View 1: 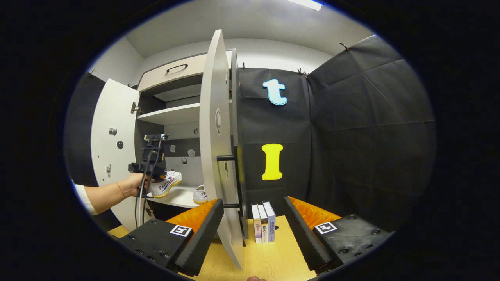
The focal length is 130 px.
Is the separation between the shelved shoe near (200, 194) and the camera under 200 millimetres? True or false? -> false
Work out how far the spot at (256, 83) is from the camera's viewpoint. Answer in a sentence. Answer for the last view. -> The spot at (256, 83) has a depth from the camera of 982 millimetres.
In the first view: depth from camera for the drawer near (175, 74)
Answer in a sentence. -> From the lens, the drawer near (175, 74) is about 410 millimetres away.
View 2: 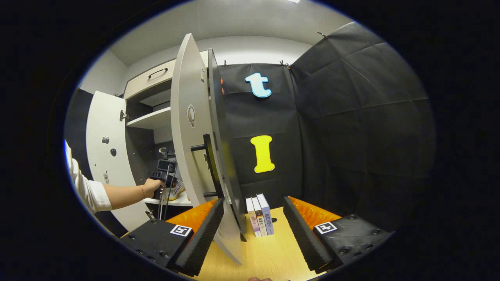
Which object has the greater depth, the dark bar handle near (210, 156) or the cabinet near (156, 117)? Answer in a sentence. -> Between the dark bar handle near (210, 156) and the cabinet near (156, 117), the one lying at greater depth is the cabinet.
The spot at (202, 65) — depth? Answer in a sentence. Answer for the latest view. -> The camera sees the spot at (202, 65) at a depth of 346 millimetres.
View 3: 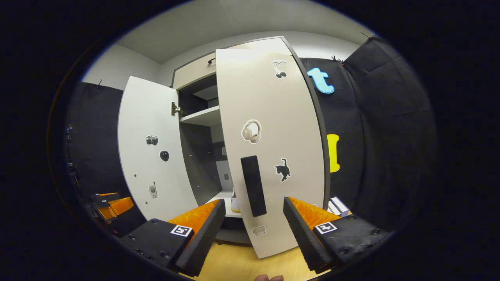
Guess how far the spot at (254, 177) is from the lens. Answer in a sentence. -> Measured from the camera, the spot at (254, 177) is 267 millimetres away.
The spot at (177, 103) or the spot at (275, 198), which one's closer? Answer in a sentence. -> From the camera's viewpoint, the closer of the spot at (275, 198) and the spot at (177, 103) is the spot at (275, 198).
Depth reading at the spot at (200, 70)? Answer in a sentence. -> The spot at (200, 70) has a depth from the camera of 399 millimetres.
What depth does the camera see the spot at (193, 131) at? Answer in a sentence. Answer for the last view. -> Seen from the camera, the spot at (193, 131) lies at a depth of 542 millimetres.
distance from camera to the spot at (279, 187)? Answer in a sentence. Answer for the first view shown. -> The distance from the camera to the spot at (279, 187) is 973 millimetres.
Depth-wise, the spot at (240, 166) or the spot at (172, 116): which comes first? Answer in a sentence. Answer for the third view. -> From the camera's viewpoint, the closer of the spot at (240, 166) and the spot at (172, 116) is the spot at (240, 166).
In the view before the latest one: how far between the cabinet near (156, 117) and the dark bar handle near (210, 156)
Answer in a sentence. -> The cabinet near (156, 117) and the dark bar handle near (210, 156) sit about 497 millimetres from each other.
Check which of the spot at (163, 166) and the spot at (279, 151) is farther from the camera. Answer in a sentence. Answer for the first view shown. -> Between the spot at (279, 151) and the spot at (163, 166), the one that lies farther from the camera is the spot at (279, 151).
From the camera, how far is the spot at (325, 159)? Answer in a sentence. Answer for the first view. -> Looking through the camera, the spot at (325, 159) is about 816 millimetres away.
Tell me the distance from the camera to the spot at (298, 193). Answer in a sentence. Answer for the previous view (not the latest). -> From the lens, the spot at (298, 193) is about 1036 millimetres away.
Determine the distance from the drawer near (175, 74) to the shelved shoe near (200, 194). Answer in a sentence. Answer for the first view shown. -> The Euclidean distance from the drawer near (175, 74) to the shelved shoe near (200, 194) measures 614 millimetres.
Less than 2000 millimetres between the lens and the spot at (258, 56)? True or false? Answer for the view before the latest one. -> true
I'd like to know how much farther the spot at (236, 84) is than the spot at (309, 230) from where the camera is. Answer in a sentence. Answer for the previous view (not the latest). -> Relative to the camera, the spot at (236, 84) is deeper than the spot at (309, 230) by 897 millimetres.
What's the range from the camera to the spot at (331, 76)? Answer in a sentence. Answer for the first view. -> By my estimate, the spot at (331, 76) is 679 millimetres from the camera.
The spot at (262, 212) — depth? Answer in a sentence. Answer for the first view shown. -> Relative to the camera, the spot at (262, 212) sits at a depth of 529 millimetres.
